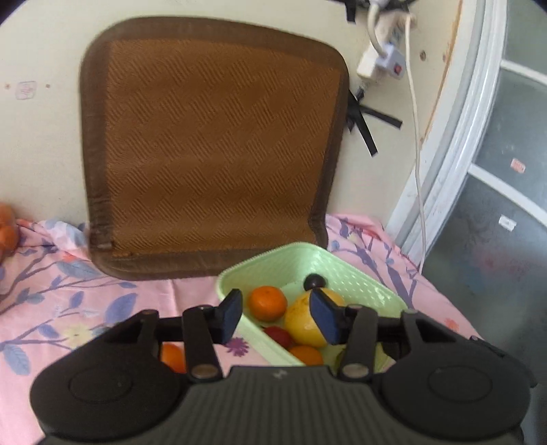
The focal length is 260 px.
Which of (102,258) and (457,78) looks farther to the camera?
(457,78)

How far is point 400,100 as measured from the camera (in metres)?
0.42

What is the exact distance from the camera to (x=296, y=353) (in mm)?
204

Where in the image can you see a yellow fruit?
(304,320)

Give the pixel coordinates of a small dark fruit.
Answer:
[315,281]

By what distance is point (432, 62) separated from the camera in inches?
15.40

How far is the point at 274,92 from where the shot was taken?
0.30 metres

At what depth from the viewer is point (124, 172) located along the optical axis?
0.914 feet

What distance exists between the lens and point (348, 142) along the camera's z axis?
1.387 feet

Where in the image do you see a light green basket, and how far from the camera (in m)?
[362, 277], 0.308 m

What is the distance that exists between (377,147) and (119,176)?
1.483 feet

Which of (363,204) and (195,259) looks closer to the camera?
(195,259)

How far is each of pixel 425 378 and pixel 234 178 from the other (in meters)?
0.33

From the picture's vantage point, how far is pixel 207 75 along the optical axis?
0.841 ft

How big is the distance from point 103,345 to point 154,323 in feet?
0.09

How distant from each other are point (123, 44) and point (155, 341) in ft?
1.02

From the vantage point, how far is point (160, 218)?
332mm

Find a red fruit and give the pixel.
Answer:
[279,336]

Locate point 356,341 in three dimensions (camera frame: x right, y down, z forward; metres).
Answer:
(0.025, 0.034, 0.074)

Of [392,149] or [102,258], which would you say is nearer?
[102,258]

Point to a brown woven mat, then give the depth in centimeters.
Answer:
(219, 137), 30.9 centimeters

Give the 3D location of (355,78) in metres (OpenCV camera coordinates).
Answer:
(0.123, -0.257, 0.347)
